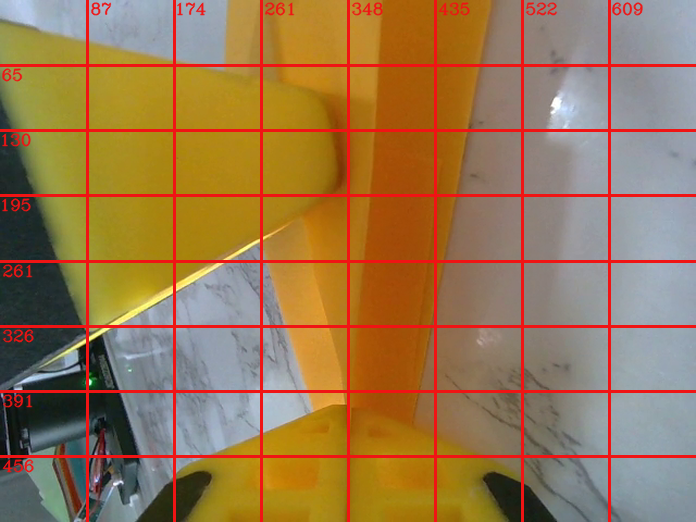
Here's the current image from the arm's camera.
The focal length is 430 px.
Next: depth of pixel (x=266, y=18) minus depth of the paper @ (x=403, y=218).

0.03 metres.

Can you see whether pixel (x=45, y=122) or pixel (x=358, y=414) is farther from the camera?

Pixel (x=358, y=414).

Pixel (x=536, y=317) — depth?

0.06 metres.

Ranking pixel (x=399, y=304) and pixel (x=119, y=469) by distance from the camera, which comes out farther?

Pixel (x=119, y=469).

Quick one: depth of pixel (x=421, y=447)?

0.07 metres.

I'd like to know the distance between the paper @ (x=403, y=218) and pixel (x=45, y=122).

0.05 metres.

